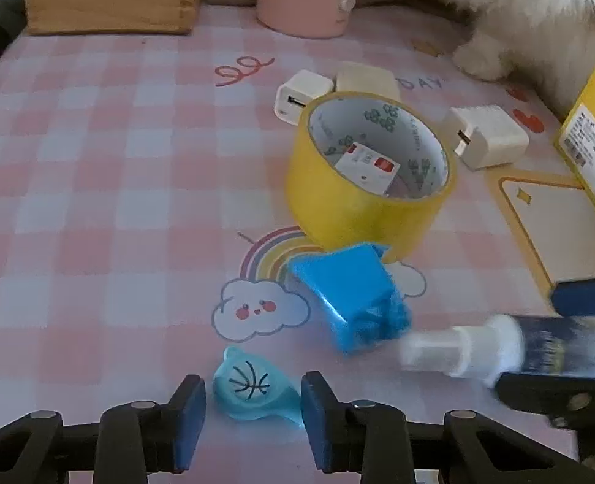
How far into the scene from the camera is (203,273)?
0.672ft

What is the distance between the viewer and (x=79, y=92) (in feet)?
0.911

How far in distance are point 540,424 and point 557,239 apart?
137mm

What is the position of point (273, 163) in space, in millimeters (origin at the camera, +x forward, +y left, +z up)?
(261, 13, 45)

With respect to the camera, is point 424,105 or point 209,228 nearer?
point 209,228

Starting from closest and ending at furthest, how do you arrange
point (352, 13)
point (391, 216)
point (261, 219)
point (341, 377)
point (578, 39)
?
point (341, 377) < point (391, 216) < point (261, 219) < point (578, 39) < point (352, 13)

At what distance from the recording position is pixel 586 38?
31.4 cm

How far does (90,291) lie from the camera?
187mm

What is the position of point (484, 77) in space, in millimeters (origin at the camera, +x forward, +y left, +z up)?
(402, -183, 161)

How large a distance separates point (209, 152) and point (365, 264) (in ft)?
0.395

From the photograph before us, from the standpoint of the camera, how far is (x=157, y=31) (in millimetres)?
341

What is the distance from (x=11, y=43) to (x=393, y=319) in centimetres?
38.5

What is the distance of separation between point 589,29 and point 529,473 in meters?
0.393

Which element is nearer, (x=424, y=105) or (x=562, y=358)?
(x=562, y=358)

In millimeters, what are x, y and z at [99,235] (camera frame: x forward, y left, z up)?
(207, 95, 4)

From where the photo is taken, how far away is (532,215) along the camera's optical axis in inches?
11.14

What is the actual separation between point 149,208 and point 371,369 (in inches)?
5.23

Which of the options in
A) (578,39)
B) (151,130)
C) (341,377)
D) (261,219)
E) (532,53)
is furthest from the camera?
(532,53)

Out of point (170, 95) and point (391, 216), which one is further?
point (170, 95)

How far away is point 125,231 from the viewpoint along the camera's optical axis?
8.32 inches

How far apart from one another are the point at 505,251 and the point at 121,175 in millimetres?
224

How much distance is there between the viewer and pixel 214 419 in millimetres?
163

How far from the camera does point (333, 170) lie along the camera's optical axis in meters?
0.204
